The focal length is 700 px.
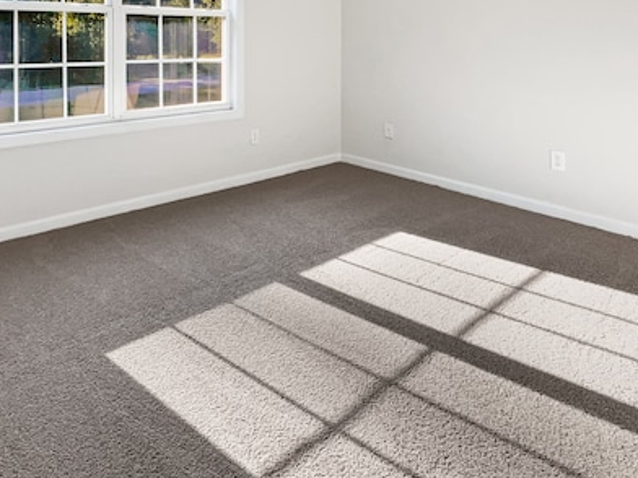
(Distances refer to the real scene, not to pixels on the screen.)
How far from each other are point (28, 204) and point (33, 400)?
2150 millimetres

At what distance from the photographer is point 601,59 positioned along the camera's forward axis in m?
4.61

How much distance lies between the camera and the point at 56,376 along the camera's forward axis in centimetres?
257

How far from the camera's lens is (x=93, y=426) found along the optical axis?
2246 mm

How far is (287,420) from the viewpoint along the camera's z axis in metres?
2.34

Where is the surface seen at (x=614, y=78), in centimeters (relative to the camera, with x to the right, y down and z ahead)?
(186, -101, 456)

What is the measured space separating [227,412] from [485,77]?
12.4 feet

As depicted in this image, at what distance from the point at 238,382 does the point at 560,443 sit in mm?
1134

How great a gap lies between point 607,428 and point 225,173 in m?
3.77

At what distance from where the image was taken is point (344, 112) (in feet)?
21.2

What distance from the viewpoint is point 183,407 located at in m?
2.39

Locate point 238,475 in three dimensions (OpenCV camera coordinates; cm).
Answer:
(-24, 70, 203)

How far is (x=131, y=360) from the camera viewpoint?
272 centimetres

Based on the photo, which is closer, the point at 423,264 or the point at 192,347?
the point at 192,347

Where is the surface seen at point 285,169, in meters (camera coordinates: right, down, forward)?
(-0.29, -0.60, 6.06)

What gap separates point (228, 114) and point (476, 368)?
3318mm

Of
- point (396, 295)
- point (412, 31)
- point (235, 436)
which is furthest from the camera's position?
point (412, 31)

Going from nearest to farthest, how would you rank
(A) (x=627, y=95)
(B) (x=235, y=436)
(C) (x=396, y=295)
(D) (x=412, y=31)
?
1. (B) (x=235, y=436)
2. (C) (x=396, y=295)
3. (A) (x=627, y=95)
4. (D) (x=412, y=31)

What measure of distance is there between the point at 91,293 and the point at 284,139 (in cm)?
297

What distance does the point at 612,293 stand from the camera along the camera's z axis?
3640mm

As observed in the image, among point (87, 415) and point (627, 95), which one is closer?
point (87, 415)

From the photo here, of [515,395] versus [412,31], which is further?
[412,31]

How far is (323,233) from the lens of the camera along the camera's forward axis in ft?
14.8
